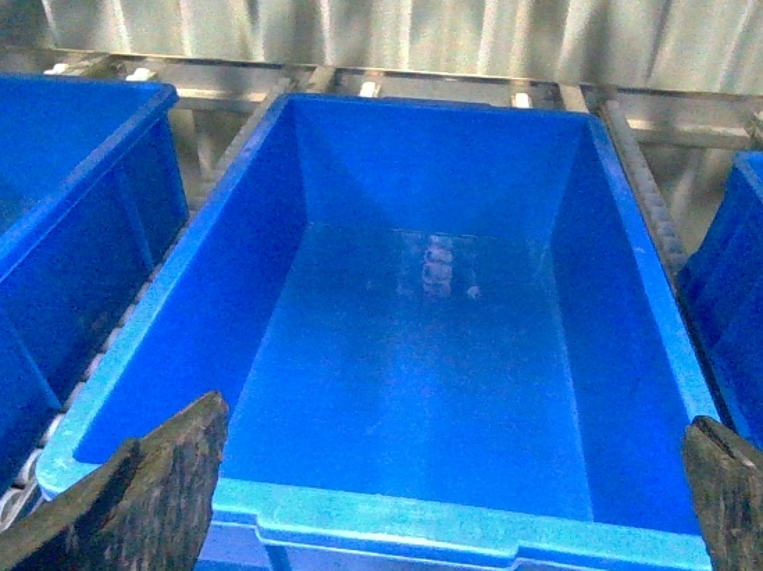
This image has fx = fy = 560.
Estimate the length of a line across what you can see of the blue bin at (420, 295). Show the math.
True size ≈ 34.7 cm
Edge pixels: (121, 336), (702, 379)
Size in pixels = sqrt((702 - 121)^2 + (379 - 336)^2) = 583 px
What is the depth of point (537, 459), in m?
0.475
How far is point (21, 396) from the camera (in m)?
0.433
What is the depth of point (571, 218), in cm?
62.2
